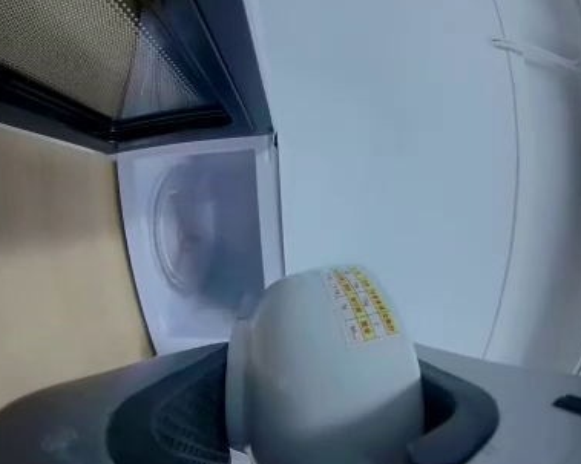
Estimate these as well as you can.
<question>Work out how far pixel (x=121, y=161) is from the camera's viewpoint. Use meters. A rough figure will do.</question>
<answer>0.27 meters.</answer>
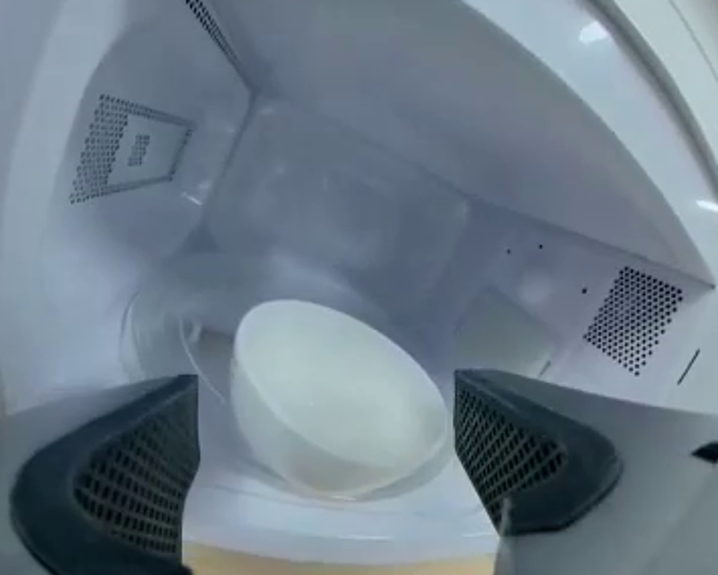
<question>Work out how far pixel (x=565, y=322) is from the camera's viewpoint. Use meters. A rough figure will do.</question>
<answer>0.23 meters.</answer>
